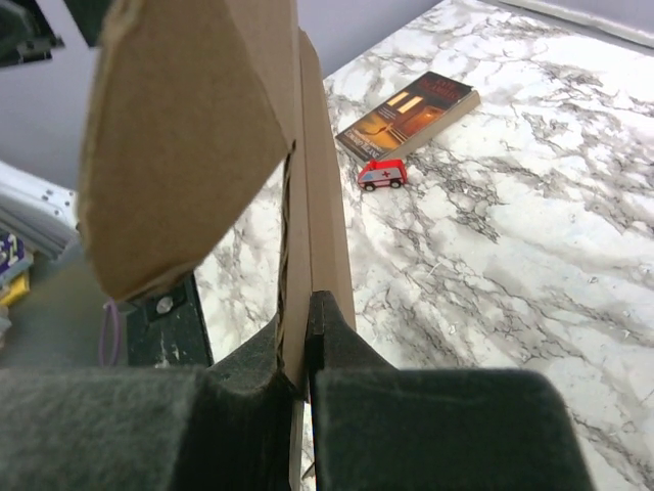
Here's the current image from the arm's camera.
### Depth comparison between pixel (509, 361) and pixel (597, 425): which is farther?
Pixel (509, 361).

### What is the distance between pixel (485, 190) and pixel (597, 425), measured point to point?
28.3 centimetres.

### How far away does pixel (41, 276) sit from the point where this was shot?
84.3 centimetres.

